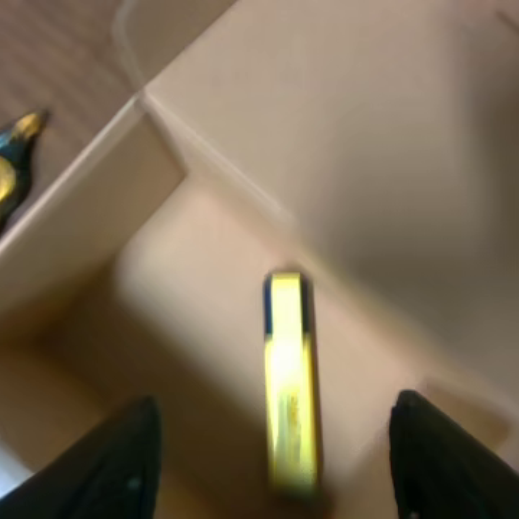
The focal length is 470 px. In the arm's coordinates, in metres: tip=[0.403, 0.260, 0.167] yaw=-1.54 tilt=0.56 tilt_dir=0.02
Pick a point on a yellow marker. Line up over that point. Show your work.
Yellow marker: at (287, 316)
Going straight down, the gripper lands at: (270, 360)
Gap right in the picture ≈ 0.009 m
Gap up in the picture ≈ 0.024 m
Picture right, in the arm's axes = (cos(yaw), sin(yaw)) = (cos(-1.54), sin(-1.54)) = (0.031, -1.000)
Picture up, in the arm's axes = (-sin(yaw), cos(yaw)) = (1.000, 0.031)
Move = gap right × picture right + gap up × picture up = 0.009 × (0.031, -1.000) + 0.024 × (1.000, 0.031) = (0.024, -0.008) m
Goal = tip + move = (0.403, 0.260) + (0.024, -0.008) = (0.427, 0.252) m
Length of the move = √(0.024² + (-0.008)²) = 0.025 m
Lined up to begin with (within 0.02 m)? 0.025 ≥ 0.02, so no
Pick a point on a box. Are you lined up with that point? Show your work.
Box: at (365, 142)
Going straight down, the gripper lands at: (270, 360)
Gap right in the picture ≈ 0.035 m
Gap up in the picture ≈ 0.089 m
Picture right, in the arm's axes = (cos(yaw), sin(yaw)) = (cos(-1.54), sin(-1.54)) = (0.031, -1.000)
Picture up, in the arm's axes = (-sin(yaw), cos(yaw)) = (1.000, 0.031)
Move = gap right × picture right + gap up × picture up = 0.035 × (0.031, -1.000) + 0.089 × (1.000, 0.031) = (0.090, -0.032) m
Goal = tip + move = (0.403, 0.260) + (0.090, -0.032) = (0.493, 0.228) m
Length of the move = √(0.090² + (-0.032)²) = 0.096 m
Lined up (within 0.02 m)? 0.096 ≥ 0.02, so no
